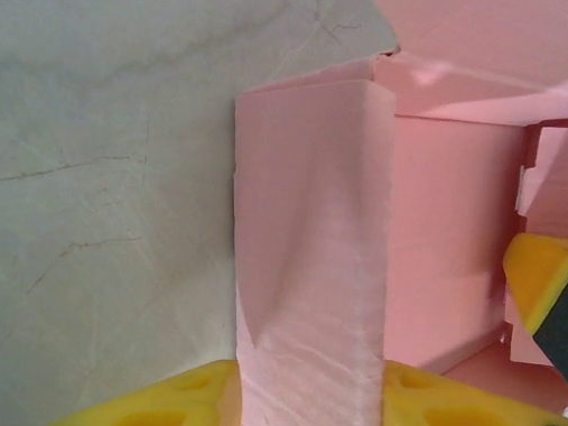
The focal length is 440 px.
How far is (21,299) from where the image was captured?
78mm

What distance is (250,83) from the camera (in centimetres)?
10.1

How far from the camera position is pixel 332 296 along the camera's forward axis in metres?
0.082

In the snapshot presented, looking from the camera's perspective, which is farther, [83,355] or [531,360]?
[531,360]

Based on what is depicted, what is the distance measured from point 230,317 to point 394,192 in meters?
0.071

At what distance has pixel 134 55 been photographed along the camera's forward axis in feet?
0.276

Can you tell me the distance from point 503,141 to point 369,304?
138 mm

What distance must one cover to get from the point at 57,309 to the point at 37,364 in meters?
0.010

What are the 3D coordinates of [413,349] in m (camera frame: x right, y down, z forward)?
(0.050, 0.053, 0.168)

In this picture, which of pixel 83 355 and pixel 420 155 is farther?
pixel 420 155

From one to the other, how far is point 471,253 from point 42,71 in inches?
6.59

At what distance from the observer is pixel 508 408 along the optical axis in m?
0.066

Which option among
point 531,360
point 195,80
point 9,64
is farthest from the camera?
point 531,360

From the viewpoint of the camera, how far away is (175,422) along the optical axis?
7.0 centimetres

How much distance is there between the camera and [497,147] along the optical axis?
18.0cm

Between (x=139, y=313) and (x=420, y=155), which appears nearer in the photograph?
(x=139, y=313)

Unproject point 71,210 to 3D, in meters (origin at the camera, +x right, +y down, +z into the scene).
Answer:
(-0.039, 0.000, 0.081)

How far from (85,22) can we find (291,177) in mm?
46

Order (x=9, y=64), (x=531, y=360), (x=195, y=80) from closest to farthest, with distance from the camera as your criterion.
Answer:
(x=9, y=64) < (x=195, y=80) < (x=531, y=360)

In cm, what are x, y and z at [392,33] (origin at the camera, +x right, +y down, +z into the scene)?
(3.2, -5.3, 12.9)

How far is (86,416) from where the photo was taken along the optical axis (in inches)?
2.67

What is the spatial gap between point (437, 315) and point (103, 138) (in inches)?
5.68

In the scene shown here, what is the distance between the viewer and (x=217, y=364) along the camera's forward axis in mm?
86
